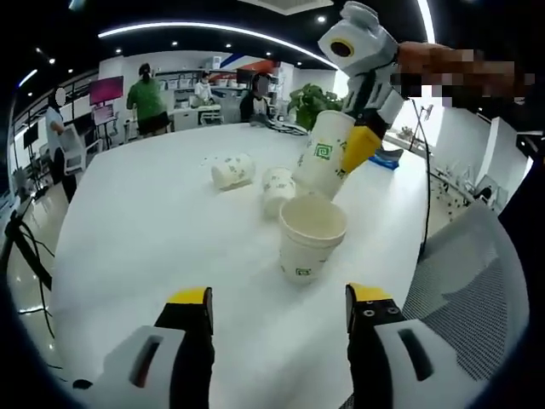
Along the viewing direction, how far away is the table near [153, 221]?
=> 27.6 centimetres.
Depth reading at pixel [373, 159]?
=> 75.4 centimetres.
Is pixel [386, 187] or is pixel [130, 250] the farther one from the camera?
=> Pixel [386, 187].
Seen from the camera, which is farther off, pixel [419, 244] or pixel [220, 275]?
=> Pixel [419, 244].
how far away is pixel [200, 255] from the camera in this shot
=> 23.6 centimetres.
